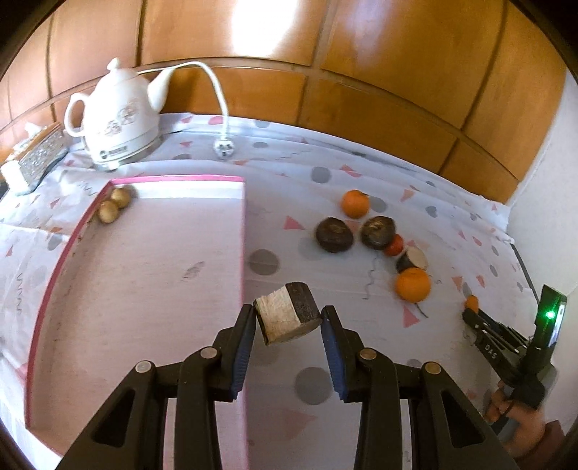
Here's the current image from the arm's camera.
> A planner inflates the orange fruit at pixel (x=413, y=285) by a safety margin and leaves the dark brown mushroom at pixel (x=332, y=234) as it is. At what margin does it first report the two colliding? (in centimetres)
6.2
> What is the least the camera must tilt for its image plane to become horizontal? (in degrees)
45
